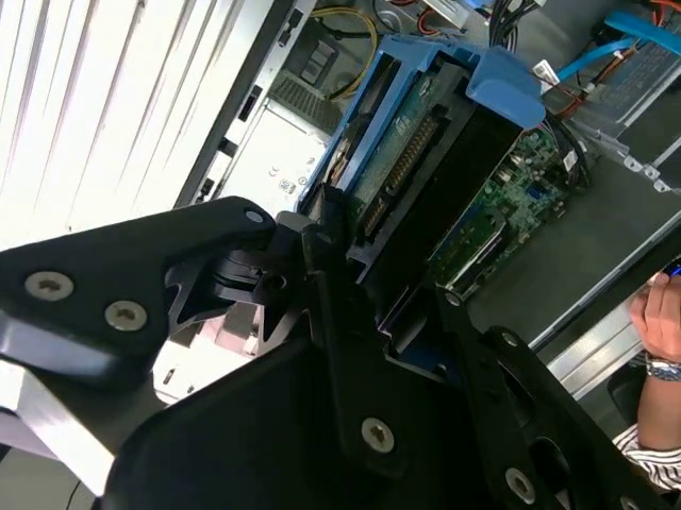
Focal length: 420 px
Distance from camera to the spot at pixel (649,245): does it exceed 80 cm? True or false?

False.

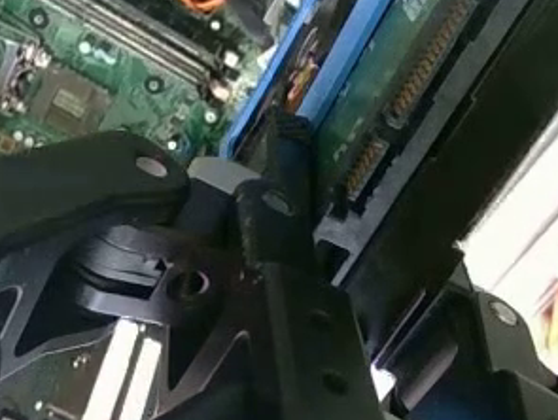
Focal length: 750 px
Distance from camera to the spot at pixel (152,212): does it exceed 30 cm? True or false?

False.

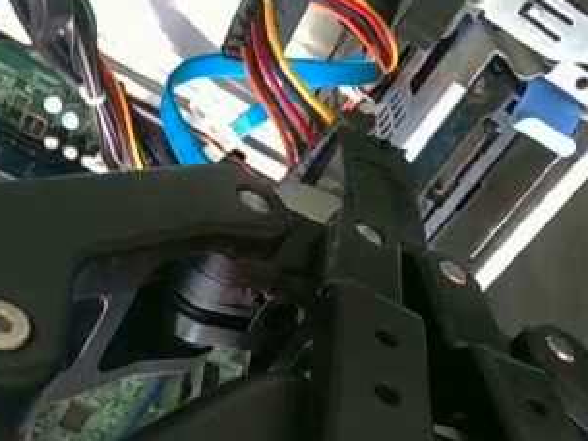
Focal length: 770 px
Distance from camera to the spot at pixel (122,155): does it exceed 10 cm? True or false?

True.

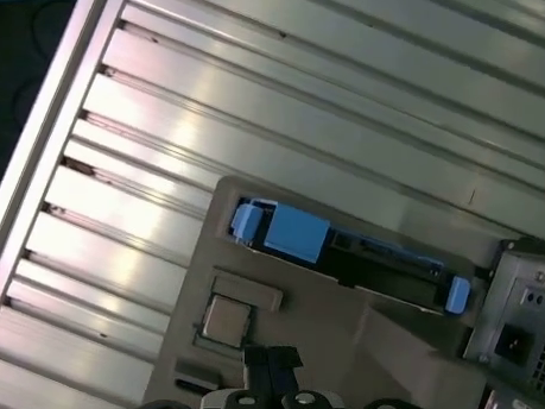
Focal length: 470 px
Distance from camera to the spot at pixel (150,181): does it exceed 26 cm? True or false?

True.

